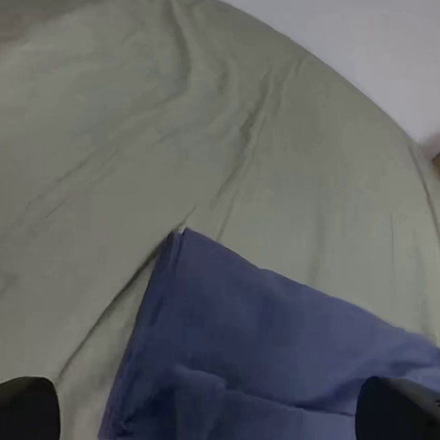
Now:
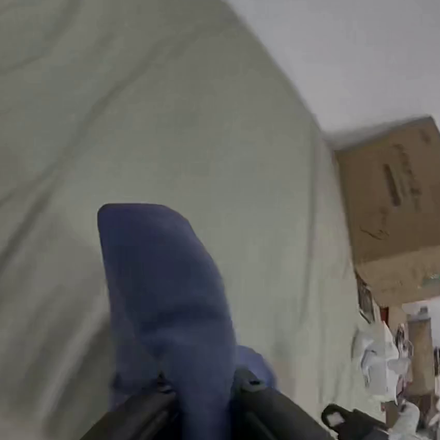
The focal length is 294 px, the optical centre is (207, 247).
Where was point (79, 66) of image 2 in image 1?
[215, 100]
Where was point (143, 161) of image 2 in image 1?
[294, 178]
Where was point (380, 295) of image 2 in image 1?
out of view
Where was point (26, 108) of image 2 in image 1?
[187, 135]
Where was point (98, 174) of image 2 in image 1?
[264, 190]
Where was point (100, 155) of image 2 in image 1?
[260, 173]
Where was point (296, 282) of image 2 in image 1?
[436, 287]
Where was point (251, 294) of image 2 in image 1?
[407, 297]
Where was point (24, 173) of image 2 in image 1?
[203, 188]
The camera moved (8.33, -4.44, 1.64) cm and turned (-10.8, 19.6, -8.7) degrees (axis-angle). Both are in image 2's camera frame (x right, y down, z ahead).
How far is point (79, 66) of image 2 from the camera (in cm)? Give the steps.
Same point in image 1: (215, 100)
Lens distortion: too large to triangulate
Depth by eye ≈ 29.2 cm
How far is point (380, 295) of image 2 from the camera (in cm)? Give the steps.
Same point in image 1: out of view, so can't triangulate
Depth by eye ≈ 110.7 cm
